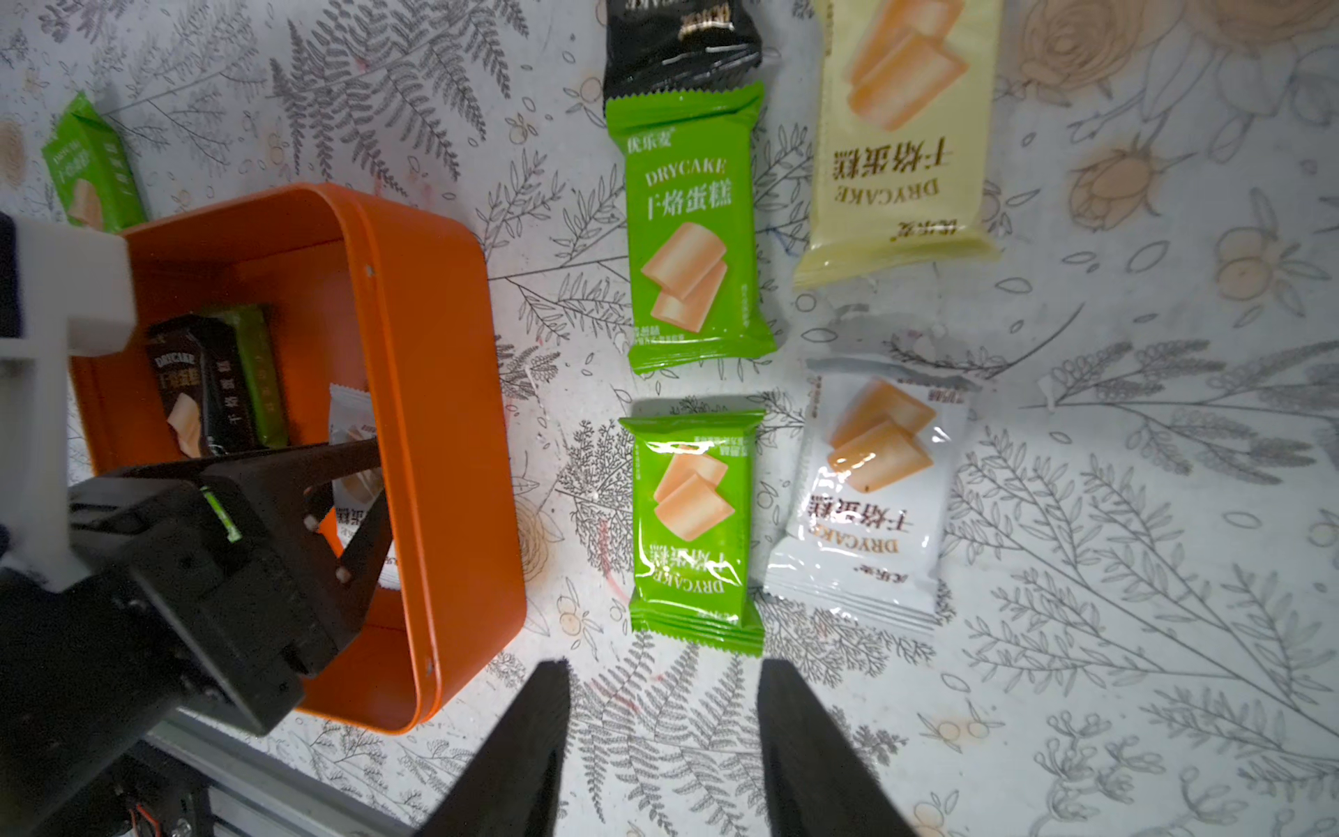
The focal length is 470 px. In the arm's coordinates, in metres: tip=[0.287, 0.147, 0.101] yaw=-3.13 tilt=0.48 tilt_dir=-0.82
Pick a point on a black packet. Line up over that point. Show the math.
Black packet: pixel (681, 44)
Spot straight below the gripper: (733, 552)
Offset right in the picture ≈ -0.019 m
Offset up in the picture ≈ 0.151 m
Picture right, in the arm's axes = (cos(yaw), sin(yaw)) = (cos(-3.13), sin(-3.13)) = (-1.000, -0.012)
Picture up, in the arm's axes = (-sin(yaw), cos(yaw)) = (0.012, -1.000)
Move = offset right * picture right + offset up * picture up = -0.019 * (-1.000, -0.012) + 0.151 * (0.012, -1.000) = (0.021, -0.151) m
Target = tip + move = (0.287, 0.147) + (0.021, -0.151) = (0.308, -0.004) m
Length of the move = sqrt(0.021^2 + (-0.151)^2) = 0.152 m
Lined up already (within 0.02 m)? 0.152 >= 0.02, so no
